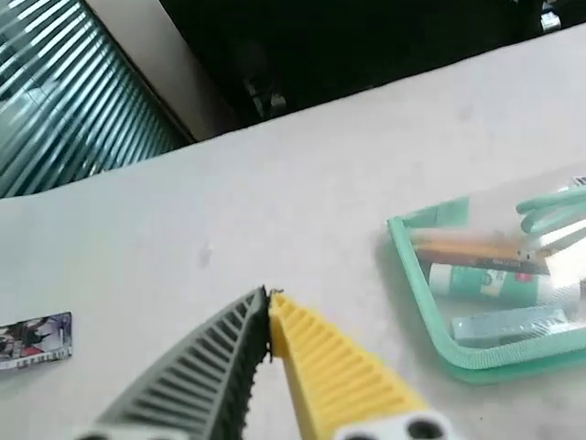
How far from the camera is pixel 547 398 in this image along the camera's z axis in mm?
219

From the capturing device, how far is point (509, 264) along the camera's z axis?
10.92 inches

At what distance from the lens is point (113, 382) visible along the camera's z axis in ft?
1.078

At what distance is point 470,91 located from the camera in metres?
0.427

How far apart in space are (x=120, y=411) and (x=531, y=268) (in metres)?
0.267

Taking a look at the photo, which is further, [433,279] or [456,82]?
[456,82]

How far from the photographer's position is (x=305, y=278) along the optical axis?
1.098 ft

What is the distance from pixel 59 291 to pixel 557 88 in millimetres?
534

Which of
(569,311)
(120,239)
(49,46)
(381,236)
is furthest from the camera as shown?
(49,46)

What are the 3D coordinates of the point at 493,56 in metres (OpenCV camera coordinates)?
(0.217, -0.176, 0.452)

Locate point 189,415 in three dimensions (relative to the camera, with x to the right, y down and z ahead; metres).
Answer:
(-0.021, 0.039, 0.083)

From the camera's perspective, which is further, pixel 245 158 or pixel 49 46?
pixel 49 46

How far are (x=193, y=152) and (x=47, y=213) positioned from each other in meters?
0.227

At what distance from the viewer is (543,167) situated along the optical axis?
326mm

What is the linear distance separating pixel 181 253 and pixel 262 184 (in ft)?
0.363

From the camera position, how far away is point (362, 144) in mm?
433

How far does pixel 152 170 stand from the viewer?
1.829 feet
